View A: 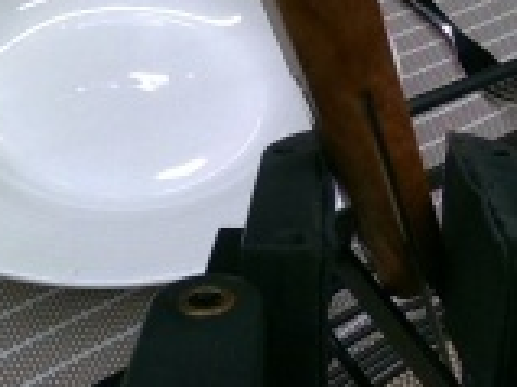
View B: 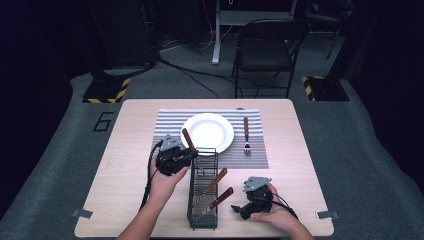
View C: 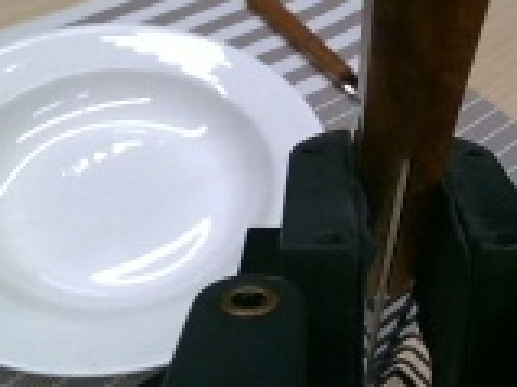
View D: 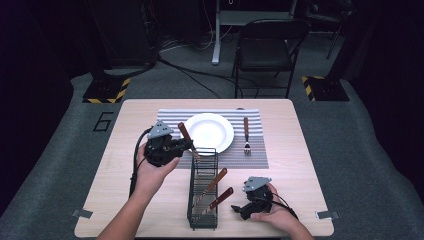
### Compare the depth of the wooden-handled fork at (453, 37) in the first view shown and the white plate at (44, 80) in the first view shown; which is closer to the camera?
white plate

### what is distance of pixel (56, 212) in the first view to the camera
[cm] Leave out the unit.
24.0

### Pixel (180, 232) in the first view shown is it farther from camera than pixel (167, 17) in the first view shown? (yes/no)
No

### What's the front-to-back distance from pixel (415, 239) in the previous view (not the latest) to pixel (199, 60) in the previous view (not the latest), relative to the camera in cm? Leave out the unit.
29.3

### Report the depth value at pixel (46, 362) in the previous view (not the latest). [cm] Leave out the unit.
27.5

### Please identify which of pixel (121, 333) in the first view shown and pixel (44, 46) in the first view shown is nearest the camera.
pixel (121, 333) in the first view shown

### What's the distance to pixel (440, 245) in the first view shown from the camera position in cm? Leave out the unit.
9.6

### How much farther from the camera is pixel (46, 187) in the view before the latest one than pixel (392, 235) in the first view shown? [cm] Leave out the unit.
26.6

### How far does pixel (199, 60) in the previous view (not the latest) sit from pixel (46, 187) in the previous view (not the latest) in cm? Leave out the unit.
10.4

